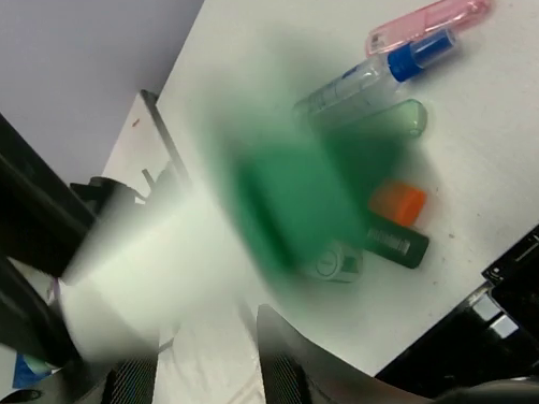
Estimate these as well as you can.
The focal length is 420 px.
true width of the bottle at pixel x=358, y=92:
1.2 inches.
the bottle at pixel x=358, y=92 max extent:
4.5 inches.
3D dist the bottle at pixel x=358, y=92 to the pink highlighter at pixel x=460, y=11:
3.0 inches.
